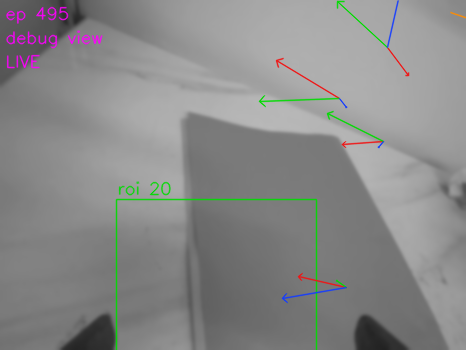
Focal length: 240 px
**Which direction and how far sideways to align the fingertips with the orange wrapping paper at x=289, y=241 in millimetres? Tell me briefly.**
About 66mm right.

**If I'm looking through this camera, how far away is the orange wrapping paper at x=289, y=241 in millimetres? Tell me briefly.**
About 287mm.

